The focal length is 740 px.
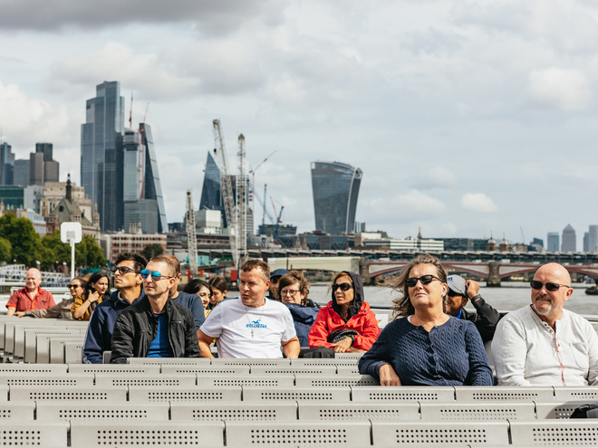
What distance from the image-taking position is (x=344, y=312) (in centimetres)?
743

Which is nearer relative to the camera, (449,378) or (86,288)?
(449,378)

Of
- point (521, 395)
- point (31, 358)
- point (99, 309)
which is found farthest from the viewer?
point (31, 358)

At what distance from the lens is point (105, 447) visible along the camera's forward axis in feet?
10.1

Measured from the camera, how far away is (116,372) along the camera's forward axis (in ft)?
15.0

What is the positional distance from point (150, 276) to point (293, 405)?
7.74 feet

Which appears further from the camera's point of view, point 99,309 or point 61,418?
point 99,309

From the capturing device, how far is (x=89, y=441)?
313cm

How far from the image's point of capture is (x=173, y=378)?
4445mm

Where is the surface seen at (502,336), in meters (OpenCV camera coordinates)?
(1.36, 0.75, 4.89)

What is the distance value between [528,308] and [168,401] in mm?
2526

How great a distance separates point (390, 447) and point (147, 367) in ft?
7.00

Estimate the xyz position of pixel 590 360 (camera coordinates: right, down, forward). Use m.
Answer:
(1.98, 0.93, 4.99)

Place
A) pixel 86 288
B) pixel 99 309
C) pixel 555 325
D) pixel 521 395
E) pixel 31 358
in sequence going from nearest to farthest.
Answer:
pixel 521 395
pixel 555 325
pixel 99 309
pixel 31 358
pixel 86 288

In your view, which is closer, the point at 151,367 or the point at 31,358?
the point at 151,367

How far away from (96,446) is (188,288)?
5394 mm

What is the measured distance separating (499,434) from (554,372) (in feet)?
5.54

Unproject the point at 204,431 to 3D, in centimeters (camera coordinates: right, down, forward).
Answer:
(-41, 89, 319)

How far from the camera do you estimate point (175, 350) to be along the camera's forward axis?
18.7 feet

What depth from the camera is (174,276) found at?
582 cm

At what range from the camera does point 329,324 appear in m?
7.45

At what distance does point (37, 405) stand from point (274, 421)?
3.78 feet

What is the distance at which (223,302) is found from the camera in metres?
6.45
